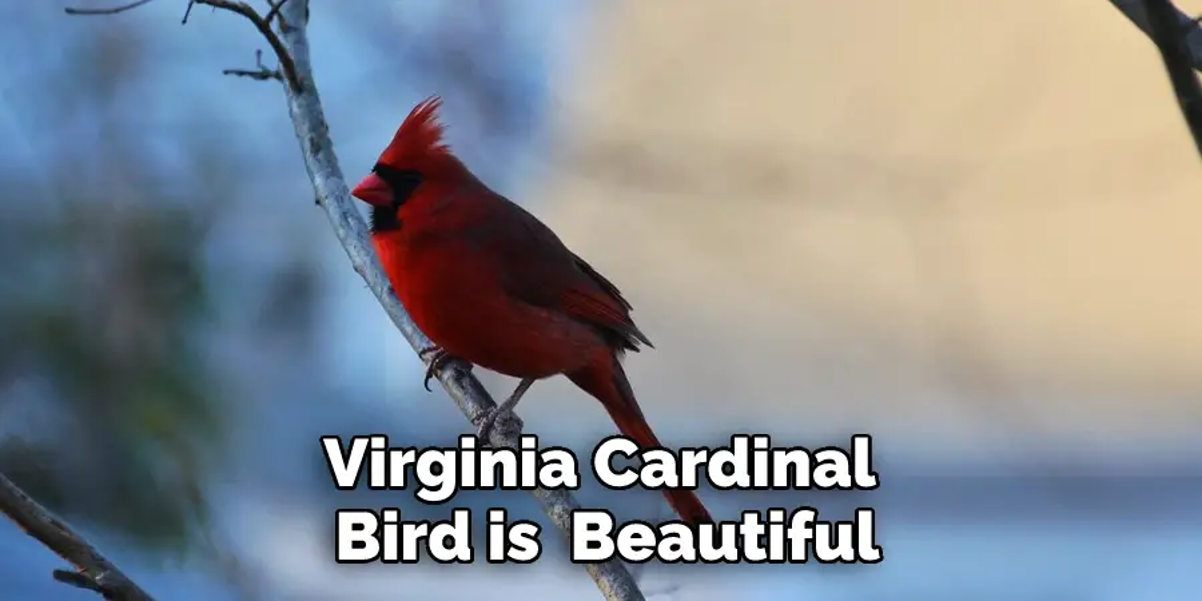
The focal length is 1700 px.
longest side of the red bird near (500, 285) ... 213 mm
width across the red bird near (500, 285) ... 76 mm
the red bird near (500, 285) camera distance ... 740 mm
